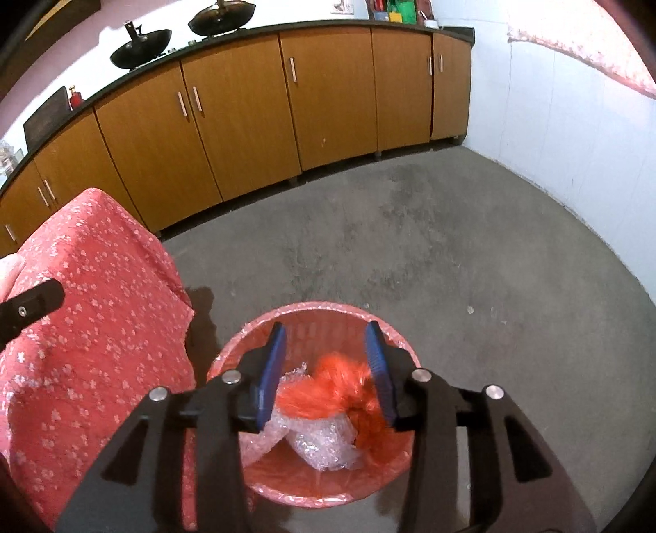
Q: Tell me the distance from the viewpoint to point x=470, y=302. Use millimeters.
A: About 616 millimeters.
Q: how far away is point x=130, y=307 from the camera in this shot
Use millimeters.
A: 306 millimeters, roughly.
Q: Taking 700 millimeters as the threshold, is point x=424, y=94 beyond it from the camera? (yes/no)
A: Yes.
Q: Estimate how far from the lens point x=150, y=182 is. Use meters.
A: Around 0.787 meters.
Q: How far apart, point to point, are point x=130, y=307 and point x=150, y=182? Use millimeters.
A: Roughly 744 millimeters in a straight line.
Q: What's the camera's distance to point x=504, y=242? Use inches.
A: 29.5 inches, roughly.
